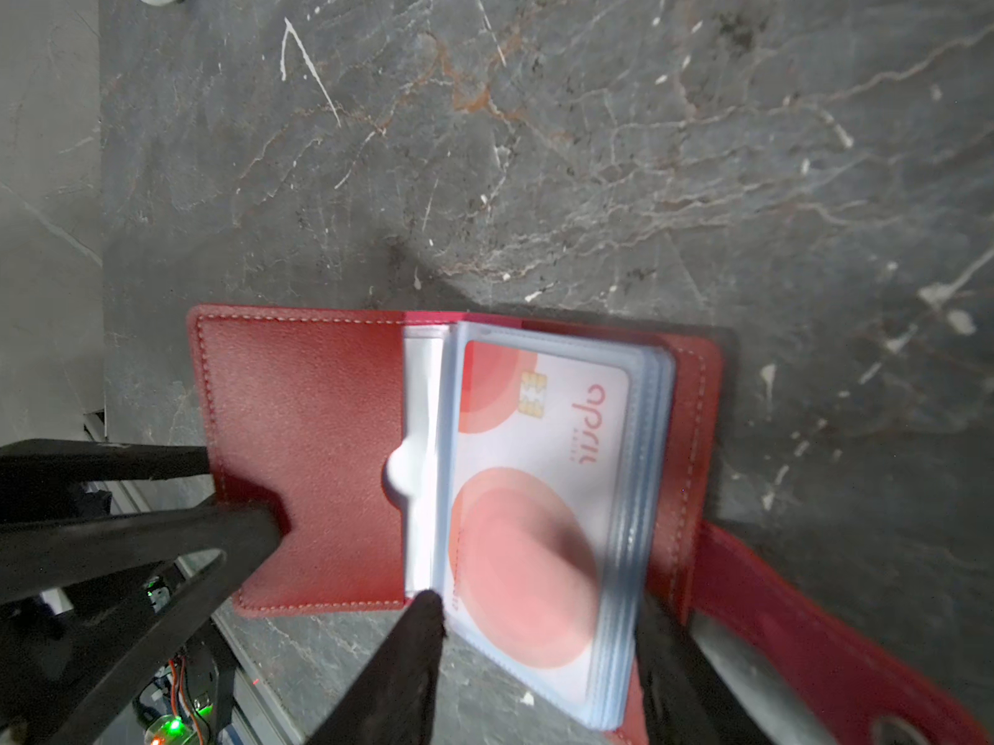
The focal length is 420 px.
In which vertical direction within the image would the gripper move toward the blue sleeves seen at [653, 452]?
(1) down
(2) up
2

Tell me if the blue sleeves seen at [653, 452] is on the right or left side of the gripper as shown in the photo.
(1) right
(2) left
1

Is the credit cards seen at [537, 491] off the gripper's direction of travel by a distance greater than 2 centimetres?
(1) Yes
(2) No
2

